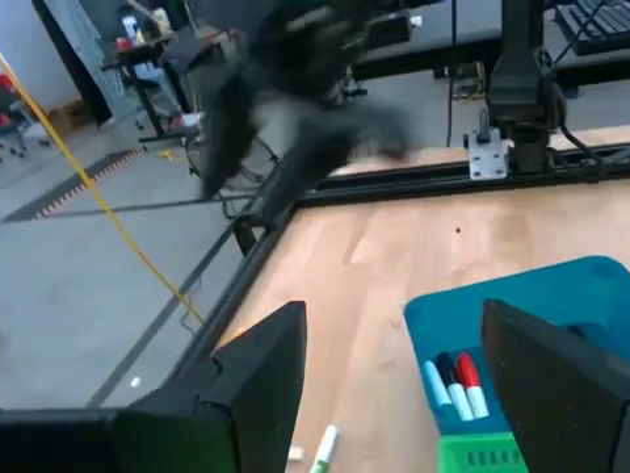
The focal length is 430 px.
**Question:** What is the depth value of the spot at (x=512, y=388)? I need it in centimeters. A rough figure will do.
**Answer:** 9 cm, roughly.

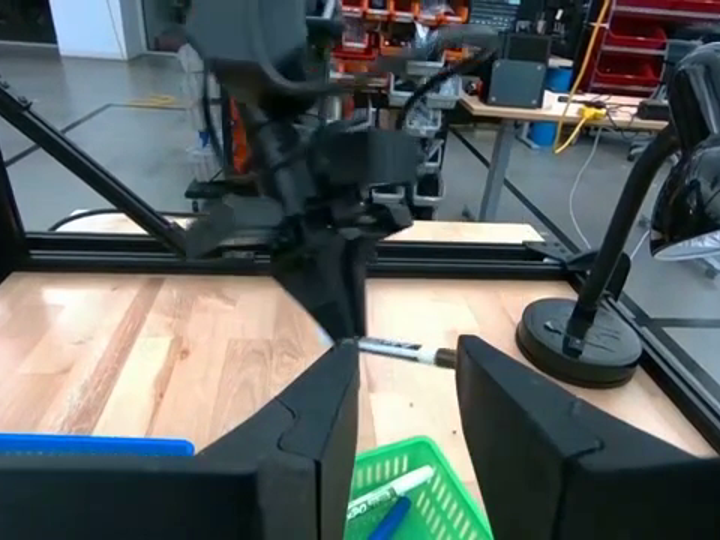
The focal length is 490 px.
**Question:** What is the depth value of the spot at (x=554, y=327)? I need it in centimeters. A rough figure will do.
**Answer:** 53 cm, roughly.

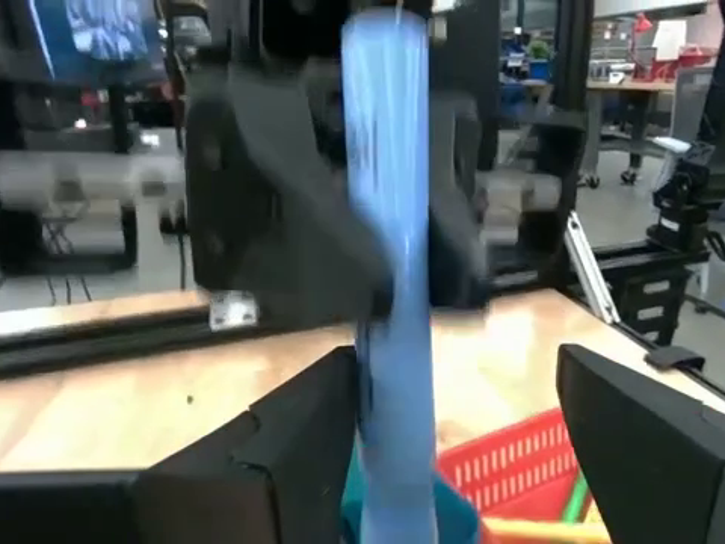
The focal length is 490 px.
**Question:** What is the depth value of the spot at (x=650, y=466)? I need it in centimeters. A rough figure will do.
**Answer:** 7 cm, roughly.

